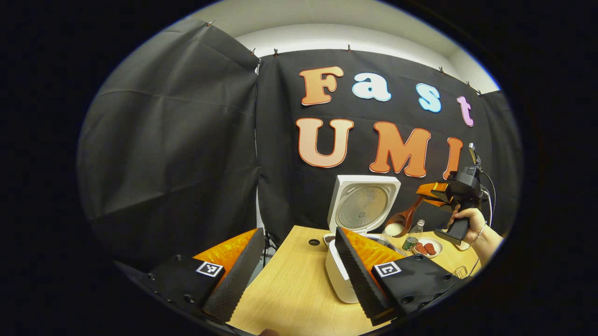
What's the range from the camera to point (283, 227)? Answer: 103.8 cm
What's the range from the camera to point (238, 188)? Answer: 79.8 cm
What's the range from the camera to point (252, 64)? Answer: 78.4 cm
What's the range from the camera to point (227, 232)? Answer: 69.0 cm
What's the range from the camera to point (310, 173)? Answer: 88.1 cm
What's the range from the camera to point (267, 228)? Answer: 103.4 cm
